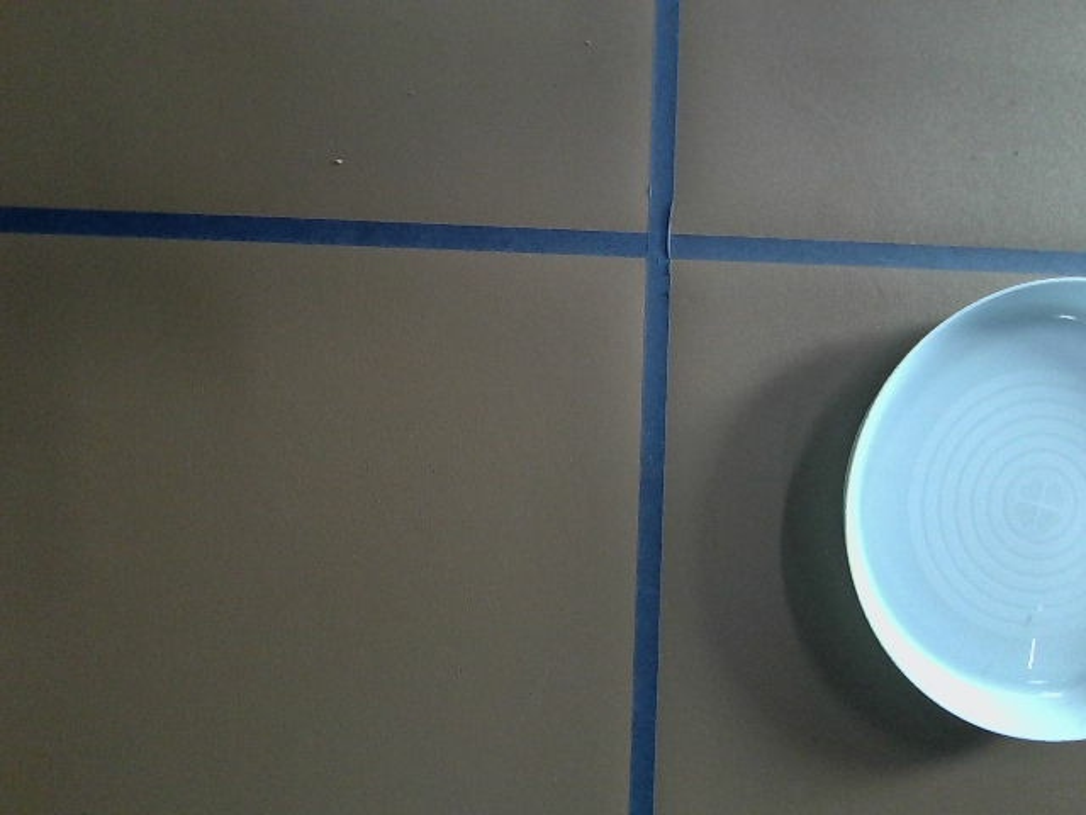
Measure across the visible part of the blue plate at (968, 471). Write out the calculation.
True size ≈ 16.2 cm
Opposite edges: (965, 309), (965, 719)
Apparent size = 719 - 309 = 410 px
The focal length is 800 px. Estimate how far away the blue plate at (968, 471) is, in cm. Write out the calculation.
Depth = focal length · true size / apparent size = 800 · 16.2 / 410 = 31.6 cm
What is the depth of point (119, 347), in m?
0.312
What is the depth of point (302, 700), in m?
0.320
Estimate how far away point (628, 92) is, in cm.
32.2
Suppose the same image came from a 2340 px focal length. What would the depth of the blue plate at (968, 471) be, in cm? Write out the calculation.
Depth = focal length · true size / apparent size = 2340 · 16.2 / 410 = 92.5 cm
